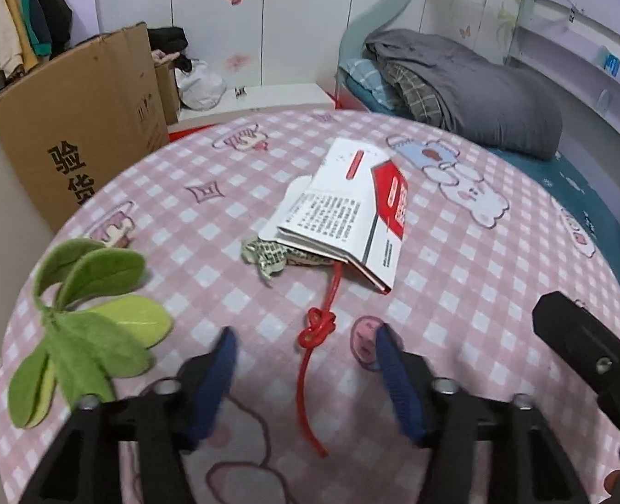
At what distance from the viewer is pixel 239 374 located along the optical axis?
0.12 m

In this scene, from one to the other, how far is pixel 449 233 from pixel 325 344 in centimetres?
12.2

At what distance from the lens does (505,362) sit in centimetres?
12.6

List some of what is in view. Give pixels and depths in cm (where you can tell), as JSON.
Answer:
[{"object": "brown cardboard box", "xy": [77, 127], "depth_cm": 47.6}, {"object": "crumpled printed wrapper", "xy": [268, 257], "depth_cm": 15.0}, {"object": "grey quilt", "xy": [463, 91], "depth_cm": 73.5}, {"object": "green plush leaf toy", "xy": [86, 325], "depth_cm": 10.2}, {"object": "pink checked tablecloth", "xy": [486, 302], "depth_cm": 15.1}, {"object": "red knotted string", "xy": [318, 327]}]

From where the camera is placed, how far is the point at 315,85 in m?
1.20

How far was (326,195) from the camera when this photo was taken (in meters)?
0.16

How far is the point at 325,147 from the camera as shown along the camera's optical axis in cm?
24.2

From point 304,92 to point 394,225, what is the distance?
3.903 feet

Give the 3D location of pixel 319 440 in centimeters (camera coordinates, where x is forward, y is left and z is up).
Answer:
(10.3, -0.4, -8.2)

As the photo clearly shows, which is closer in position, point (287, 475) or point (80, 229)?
point (287, 475)

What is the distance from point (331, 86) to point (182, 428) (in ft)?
5.00

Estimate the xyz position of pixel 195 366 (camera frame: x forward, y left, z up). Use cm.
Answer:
(8.3, 3.8, -3.8)

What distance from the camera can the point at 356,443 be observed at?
0.337ft

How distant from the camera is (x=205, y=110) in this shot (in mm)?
988

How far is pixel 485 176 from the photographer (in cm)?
24.2

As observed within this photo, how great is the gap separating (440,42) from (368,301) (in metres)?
1.47

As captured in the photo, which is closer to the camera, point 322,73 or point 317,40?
point 317,40

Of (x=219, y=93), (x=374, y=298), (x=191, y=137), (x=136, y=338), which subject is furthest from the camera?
(x=219, y=93)
